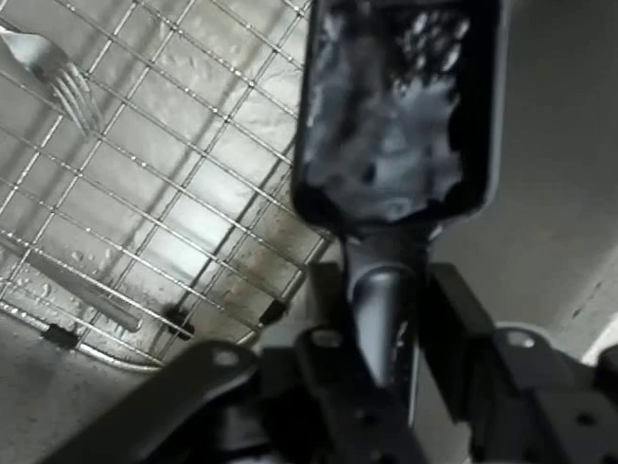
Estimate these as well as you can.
The range from the camera to the black ladle at (396,97) is 5.6 inches.
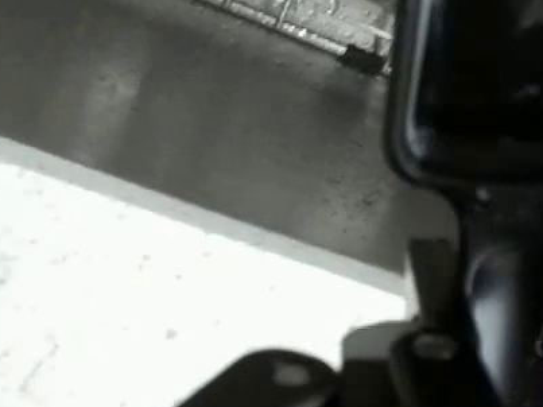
The range from the camera to the sink at (68,92) is 14.1 inches.
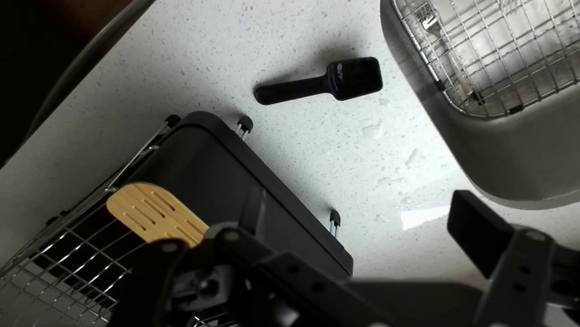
The range from the camera to the counter at (317,150) is 17.7 inches.
